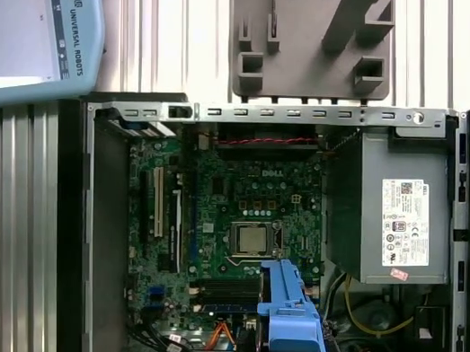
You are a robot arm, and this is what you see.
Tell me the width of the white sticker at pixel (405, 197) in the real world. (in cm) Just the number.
4.2
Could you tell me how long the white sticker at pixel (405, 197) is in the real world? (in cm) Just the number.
7.6
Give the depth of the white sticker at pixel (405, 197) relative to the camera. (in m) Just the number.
0.316
